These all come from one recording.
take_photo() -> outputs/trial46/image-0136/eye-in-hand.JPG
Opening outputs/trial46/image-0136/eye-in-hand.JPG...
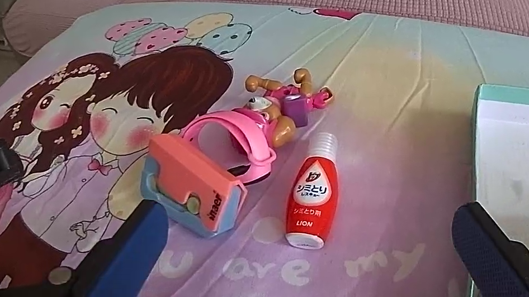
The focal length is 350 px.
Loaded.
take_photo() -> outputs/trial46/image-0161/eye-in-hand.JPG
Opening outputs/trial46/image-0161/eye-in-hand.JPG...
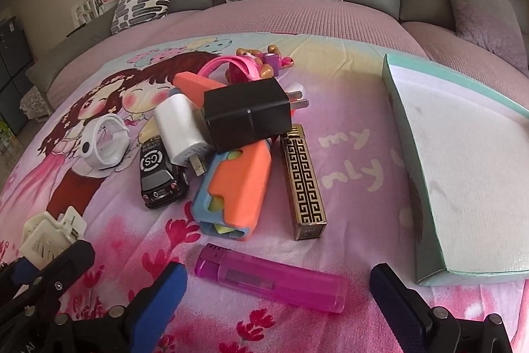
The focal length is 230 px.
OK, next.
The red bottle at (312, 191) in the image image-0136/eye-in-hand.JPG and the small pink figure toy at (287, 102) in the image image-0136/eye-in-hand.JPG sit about seven centimetres from each other.
